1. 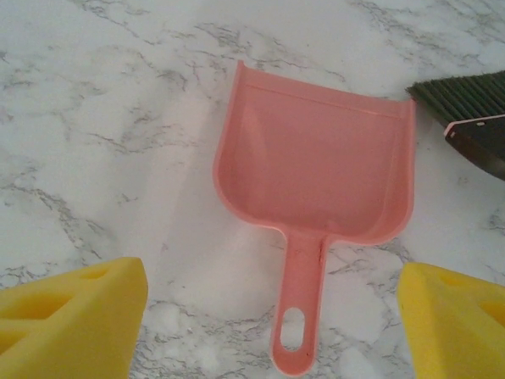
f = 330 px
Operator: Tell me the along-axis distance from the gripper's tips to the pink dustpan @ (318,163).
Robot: 0.159 m
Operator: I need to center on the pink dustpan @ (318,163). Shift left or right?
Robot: Right
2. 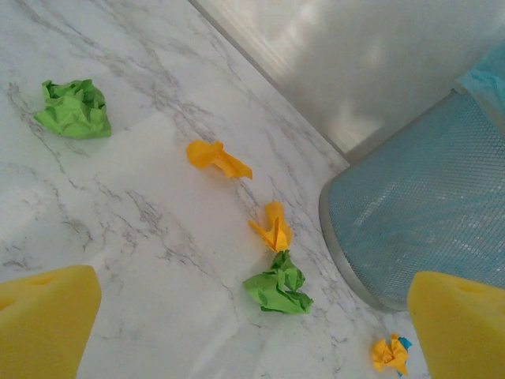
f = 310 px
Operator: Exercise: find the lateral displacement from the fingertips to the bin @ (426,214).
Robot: 0.171 m to the right
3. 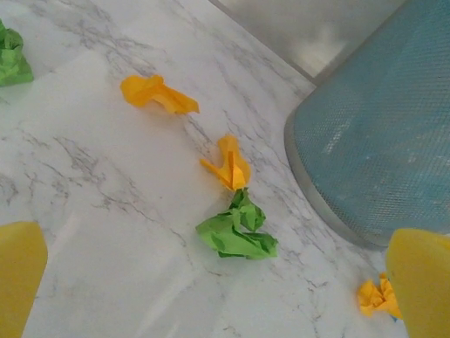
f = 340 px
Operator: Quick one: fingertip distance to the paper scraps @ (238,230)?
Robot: 0.178 m
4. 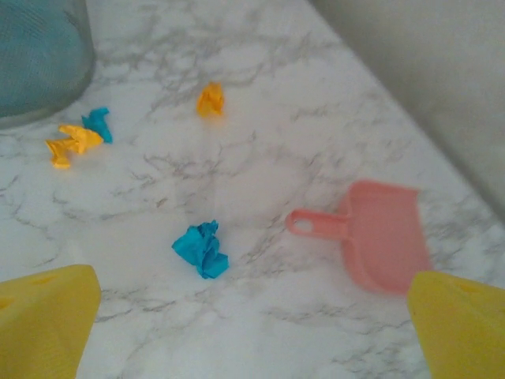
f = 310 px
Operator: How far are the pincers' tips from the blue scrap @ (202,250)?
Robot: 0.218 m
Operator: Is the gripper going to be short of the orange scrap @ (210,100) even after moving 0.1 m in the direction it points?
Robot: Yes
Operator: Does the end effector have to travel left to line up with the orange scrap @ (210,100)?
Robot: Yes
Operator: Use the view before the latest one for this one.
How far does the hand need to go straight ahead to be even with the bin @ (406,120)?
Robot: 0.192 m
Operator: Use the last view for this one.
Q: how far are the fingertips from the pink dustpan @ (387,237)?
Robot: 0.333 m
